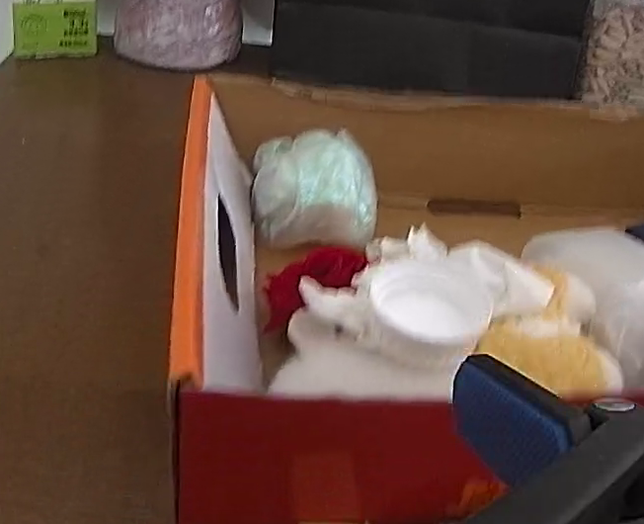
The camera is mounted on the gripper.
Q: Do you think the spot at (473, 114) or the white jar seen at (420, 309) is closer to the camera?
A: The white jar seen at (420, 309)
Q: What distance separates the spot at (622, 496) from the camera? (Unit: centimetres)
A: ~8.5 cm
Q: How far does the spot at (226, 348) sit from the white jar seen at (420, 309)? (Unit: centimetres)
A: ~6.4 cm
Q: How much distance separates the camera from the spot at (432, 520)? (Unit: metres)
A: ~0.230 m
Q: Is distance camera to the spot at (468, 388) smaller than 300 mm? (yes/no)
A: Yes
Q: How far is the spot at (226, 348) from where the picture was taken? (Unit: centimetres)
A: ~24.1 cm
